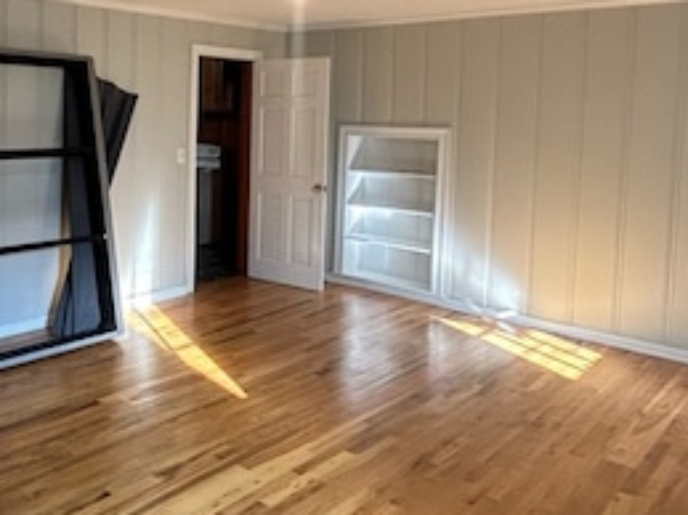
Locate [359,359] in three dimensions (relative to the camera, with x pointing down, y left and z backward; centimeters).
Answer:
(62, -4, -486)

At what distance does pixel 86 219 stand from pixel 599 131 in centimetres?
353

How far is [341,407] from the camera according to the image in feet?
13.4

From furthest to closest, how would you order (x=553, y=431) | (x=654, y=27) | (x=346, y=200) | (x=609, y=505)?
(x=346, y=200), (x=654, y=27), (x=553, y=431), (x=609, y=505)

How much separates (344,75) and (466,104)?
1.14 meters

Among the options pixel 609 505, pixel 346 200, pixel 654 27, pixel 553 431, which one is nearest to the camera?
pixel 609 505

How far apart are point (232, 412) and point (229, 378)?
500 mm

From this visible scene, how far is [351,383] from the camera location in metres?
4.43

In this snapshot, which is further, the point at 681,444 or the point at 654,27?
the point at 654,27

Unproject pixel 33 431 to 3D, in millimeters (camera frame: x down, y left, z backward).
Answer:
(833, 1482, -3338)

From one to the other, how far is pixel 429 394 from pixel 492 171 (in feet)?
7.06

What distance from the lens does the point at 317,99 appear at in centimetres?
617

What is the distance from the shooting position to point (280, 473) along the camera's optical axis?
10.8ft

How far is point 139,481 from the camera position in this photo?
10.0 ft

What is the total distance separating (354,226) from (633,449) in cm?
333

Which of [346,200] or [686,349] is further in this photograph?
[346,200]

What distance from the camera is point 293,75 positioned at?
246 inches

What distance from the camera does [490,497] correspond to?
11.0 feet

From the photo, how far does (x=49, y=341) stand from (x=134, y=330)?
0.73 metres

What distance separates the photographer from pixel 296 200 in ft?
21.1

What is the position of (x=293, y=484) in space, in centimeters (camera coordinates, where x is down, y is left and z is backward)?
(93, 25, -321)

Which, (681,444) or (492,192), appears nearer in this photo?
(681,444)

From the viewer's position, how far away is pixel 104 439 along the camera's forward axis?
337cm
